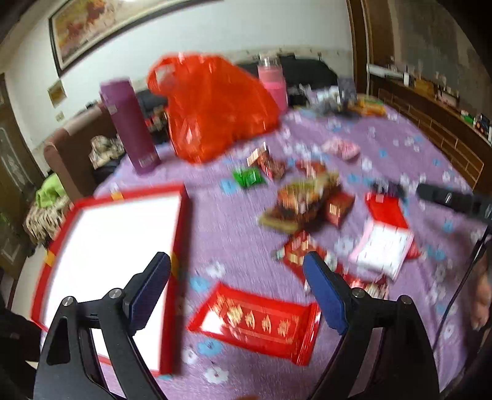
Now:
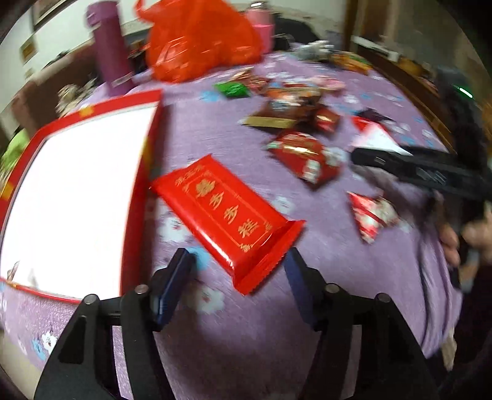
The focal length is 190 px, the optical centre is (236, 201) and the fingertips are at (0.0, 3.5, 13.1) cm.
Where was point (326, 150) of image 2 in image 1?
[329, 253]
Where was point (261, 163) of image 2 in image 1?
[273, 271]
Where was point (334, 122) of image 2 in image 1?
[344, 210]
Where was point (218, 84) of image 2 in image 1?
[236, 170]
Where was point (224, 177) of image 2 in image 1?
[244, 298]
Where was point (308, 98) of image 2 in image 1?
[314, 198]
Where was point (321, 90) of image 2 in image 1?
[330, 179]
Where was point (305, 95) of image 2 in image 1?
[312, 194]
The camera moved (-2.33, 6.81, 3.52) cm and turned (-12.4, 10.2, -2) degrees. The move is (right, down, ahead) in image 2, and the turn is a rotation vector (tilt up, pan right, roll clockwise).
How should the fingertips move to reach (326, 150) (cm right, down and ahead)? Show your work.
In image 1: (329, 253)
Lens distortion: too large to triangulate
Estimated depth ≈ 16.0 cm
Right of the camera ≈ 8.4 cm
Down from the camera ≈ -4.8 cm
Offset = (right, down, depth) − fingertips = (8.4, -4.8, 16.0) − (0.0, 3.5, 13.1) = (8.4, -8.3, 2.9) cm
Would the fingertips close on that exact spot? no
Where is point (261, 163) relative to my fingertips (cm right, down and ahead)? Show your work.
In image 1: (273, 271)
Lens distortion: too large to triangulate
Estimated depth ≈ 18.0 cm
Right of the camera = (x − centre x) × depth ÷ focal length = (261 − 236) × 18.0 ÷ 190 = 2.4 cm
Down from the camera = (y − centre y) × depth ÷ focal length = (163 − 201) × 18.0 ÷ 190 = -3.6 cm
Offset = (right, down, depth) − fingertips = (2.4, -3.6, 18.0) − (0.0, 3.5, 13.1) = (2.4, -7.1, 4.9) cm
Would the fingertips close on that exact spot? no
